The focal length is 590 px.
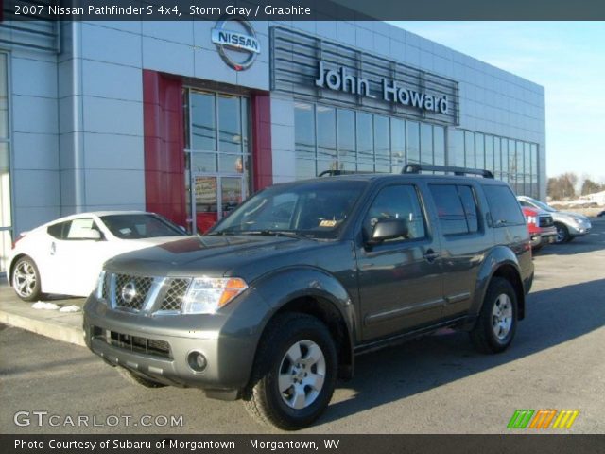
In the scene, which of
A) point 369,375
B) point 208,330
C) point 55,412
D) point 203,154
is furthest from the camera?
point 203,154

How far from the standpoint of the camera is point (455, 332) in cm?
729

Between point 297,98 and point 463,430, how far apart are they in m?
16.3

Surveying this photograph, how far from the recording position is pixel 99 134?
13.9m

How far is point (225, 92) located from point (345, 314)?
14.0m

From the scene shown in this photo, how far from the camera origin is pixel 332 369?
4.37 metres

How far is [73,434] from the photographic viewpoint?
4289mm

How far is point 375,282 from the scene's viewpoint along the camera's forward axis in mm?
4793

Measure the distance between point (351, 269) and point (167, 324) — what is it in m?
1.49

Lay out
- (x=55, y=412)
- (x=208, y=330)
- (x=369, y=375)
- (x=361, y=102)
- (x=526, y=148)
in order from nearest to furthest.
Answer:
(x=208, y=330) → (x=55, y=412) → (x=369, y=375) → (x=361, y=102) → (x=526, y=148)

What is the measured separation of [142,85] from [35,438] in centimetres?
1179

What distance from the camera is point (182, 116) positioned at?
53.6 ft

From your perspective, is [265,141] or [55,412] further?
[265,141]

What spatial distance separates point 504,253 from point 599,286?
582 cm

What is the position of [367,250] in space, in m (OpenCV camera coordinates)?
(0.52, 0.19, 4.79)

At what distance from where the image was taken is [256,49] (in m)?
17.6

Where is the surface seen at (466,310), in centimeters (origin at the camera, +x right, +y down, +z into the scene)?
(163, 83, 588)

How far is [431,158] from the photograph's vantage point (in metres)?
27.2

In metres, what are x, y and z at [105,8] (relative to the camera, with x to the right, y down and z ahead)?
(-4.60, -5.10, 13.81)

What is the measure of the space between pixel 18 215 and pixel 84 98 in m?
3.02

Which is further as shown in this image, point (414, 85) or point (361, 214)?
point (414, 85)

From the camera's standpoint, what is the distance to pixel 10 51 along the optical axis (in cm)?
1301

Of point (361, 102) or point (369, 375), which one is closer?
point (369, 375)
